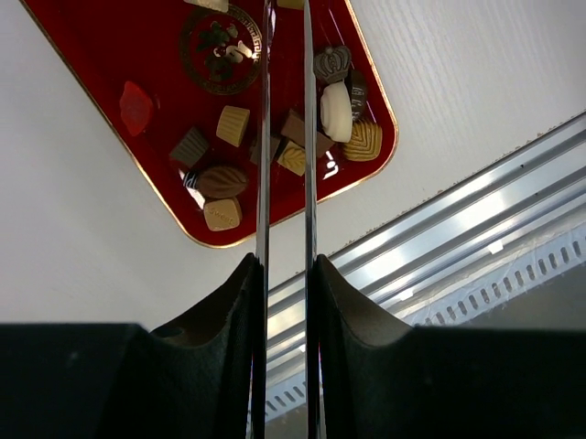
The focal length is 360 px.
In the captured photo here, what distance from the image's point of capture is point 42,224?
0.271m

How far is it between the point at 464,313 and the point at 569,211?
122 millimetres

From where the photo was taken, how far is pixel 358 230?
290 millimetres

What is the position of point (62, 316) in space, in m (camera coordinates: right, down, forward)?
(-0.198, 0.082, 0.304)

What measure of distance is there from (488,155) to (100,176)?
29.0 centimetres

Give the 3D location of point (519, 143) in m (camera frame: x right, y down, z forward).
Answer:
(0.172, -0.060, 0.270)

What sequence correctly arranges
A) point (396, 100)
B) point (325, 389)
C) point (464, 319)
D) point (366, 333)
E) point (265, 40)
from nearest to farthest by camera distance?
point (366, 333) < point (325, 389) < point (265, 40) < point (396, 100) < point (464, 319)

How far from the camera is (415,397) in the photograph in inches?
1.56

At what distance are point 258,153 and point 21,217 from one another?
0.617ft

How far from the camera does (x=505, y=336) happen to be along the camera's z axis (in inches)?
1.33

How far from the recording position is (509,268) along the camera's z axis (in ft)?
1.028

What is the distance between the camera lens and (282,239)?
28.9 centimetres

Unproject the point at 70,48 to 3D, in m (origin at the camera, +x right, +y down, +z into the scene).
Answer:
(-0.136, -0.106, 0.217)

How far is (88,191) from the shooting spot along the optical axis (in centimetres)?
26.3

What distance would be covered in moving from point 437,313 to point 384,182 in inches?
5.50

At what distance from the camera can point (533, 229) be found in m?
0.300

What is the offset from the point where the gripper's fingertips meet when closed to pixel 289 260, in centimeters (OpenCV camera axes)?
(0.0, 1.4, 14.7)

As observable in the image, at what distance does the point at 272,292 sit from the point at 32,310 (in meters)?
0.203

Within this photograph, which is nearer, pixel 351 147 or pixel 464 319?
pixel 351 147

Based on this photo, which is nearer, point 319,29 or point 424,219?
point 319,29

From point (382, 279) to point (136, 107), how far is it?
0.755 ft

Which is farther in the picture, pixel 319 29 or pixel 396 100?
pixel 396 100

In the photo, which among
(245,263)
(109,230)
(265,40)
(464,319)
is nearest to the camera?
(245,263)

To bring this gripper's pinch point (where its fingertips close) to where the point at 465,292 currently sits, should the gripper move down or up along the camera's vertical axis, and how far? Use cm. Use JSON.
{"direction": "down", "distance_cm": 4.5}

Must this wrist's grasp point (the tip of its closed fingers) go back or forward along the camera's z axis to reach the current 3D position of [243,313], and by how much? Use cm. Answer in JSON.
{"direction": "back", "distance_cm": 5.7}

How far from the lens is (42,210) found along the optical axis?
0.267 meters

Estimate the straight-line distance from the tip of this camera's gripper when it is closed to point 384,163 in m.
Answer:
0.132
